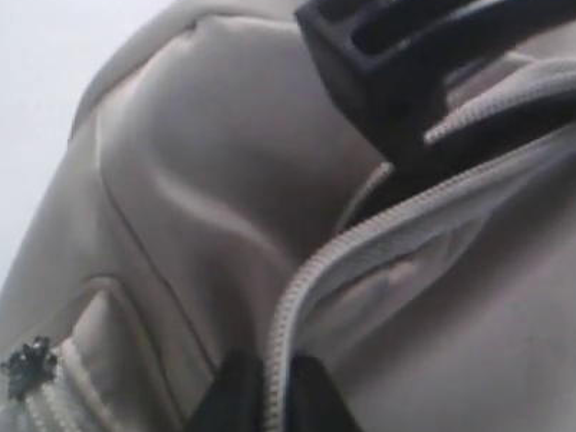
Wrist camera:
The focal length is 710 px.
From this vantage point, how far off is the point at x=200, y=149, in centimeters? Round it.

14 cm

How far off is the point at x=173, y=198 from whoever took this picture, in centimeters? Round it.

13 cm

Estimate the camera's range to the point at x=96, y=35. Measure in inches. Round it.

15 in

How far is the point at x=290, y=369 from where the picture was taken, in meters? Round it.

0.11 m

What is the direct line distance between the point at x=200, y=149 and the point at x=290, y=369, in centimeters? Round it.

5 cm

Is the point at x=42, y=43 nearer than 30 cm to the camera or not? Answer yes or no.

No

